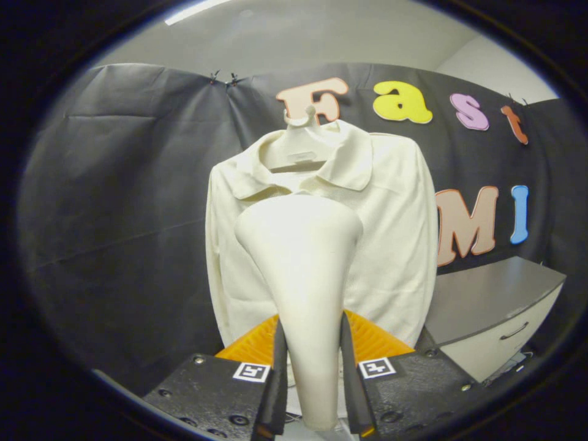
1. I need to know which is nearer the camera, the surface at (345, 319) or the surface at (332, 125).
The surface at (345, 319)
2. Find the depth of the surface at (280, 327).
Roughly 10.9 centimeters
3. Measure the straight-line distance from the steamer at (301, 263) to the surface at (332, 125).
Roughly 32.4 centimeters
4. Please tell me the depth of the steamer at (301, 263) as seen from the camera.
Roughly 11.8 centimeters
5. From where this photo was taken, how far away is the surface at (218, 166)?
Roughly 38.9 centimeters
